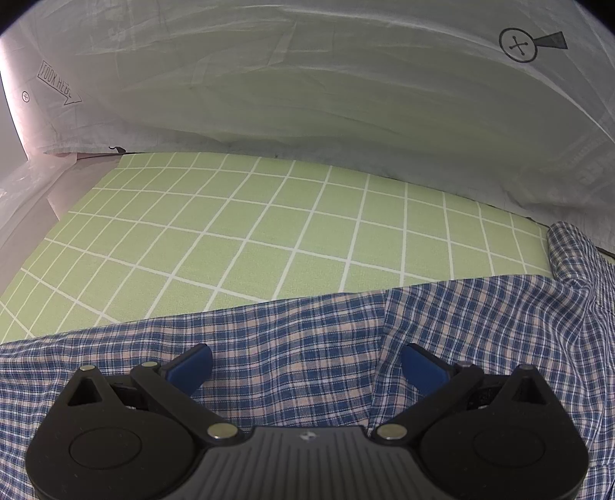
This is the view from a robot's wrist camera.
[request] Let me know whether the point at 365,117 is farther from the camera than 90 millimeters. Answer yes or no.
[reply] yes
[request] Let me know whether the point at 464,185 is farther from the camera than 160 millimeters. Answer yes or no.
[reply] yes
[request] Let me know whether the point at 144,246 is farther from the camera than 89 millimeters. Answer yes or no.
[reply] yes
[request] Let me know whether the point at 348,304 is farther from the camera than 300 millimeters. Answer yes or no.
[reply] no
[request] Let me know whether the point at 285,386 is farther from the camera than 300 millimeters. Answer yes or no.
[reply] no
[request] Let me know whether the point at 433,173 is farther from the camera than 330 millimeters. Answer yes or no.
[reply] no
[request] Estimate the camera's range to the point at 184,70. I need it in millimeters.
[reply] 201
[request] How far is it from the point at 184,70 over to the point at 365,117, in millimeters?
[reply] 175
